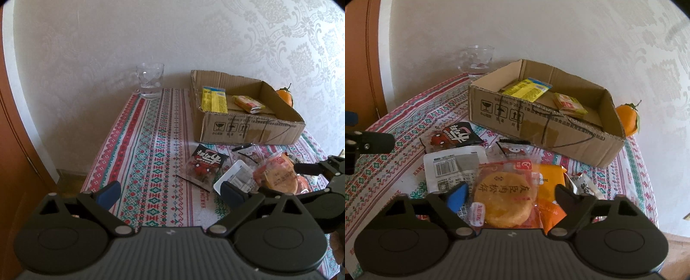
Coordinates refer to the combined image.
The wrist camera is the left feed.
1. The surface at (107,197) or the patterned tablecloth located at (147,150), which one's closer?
The surface at (107,197), by the look of it.
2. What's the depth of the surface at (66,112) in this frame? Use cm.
It's 55.6 centimetres away.
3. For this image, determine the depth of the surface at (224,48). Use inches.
I'd estimate 16.2 inches.
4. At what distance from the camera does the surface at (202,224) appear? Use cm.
Somewhere near 18.6 centimetres.
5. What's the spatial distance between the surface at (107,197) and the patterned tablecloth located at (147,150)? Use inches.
6.9 inches
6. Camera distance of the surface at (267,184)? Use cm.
Approximately 19.5 centimetres.
